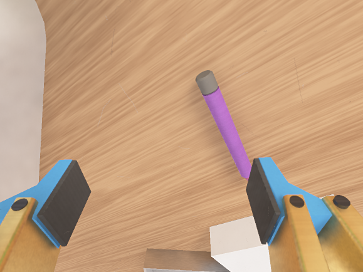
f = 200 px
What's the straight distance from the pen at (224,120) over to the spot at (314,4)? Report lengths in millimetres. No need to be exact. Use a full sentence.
Measured point to point, the pen at (224,120) and the spot at (314,4) are 71 mm apart.
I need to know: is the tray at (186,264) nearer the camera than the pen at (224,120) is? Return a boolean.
false
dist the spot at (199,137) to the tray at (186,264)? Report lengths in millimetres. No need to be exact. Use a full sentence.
Taking depth into account, the spot at (199,137) and the tray at (186,264) are 196 mm apart.
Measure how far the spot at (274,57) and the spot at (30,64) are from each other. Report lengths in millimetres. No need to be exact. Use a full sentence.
A string stretched from the spot at (274,57) to the spot at (30,64) would measure 130 mm.
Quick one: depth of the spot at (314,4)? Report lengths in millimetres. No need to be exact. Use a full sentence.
The distance between the lens and the spot at (314,4) is 94 mm.
